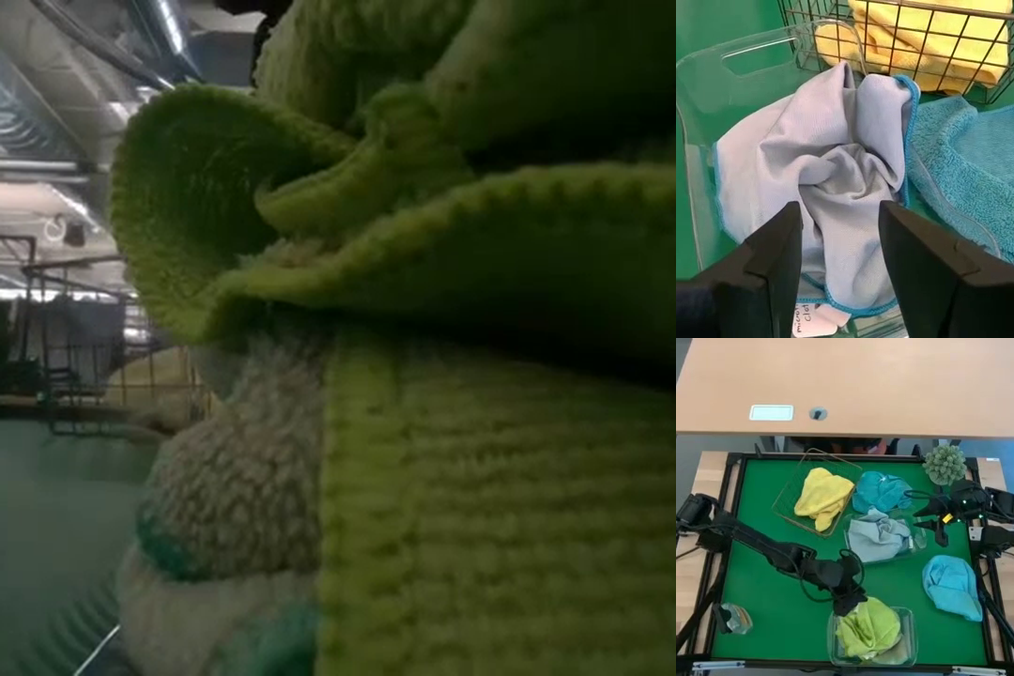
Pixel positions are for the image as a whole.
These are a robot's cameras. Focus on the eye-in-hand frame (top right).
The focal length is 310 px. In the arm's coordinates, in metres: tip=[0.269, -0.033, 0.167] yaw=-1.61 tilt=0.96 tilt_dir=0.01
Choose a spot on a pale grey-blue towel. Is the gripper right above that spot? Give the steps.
Pale grey-blue towel: pixel (820, 178)
Going straight down, the gripper lands at: (838, 299)
Error right in the image ≈ -0.010 m
Error up in the image ≈ 0.081 m
Image right, in the arm's axes = (cos(yaw), sin(yaw)) = (cos(-1.61), sin(-1.61)) = (-0.039, -0.999)
Image up, in the arm's axes = (-sin(yaw), cos(yaw)) = (0.999, -0.039)
Move = error right × image right + error up × image up = -0.010 × (-0.039, -0.999) + 0.081 × (0.999, -0.039) = (0.081, 0.007) m
Goal = tip + move = (0.269, -0.033) + (0.081, 0.007) = (0.350, -0.026) m
Distance to move = √(0.081² + 0.007²) = 0.081 m
Lined up (within 0.02 m)? 0.081 ≥ 0.02, so no
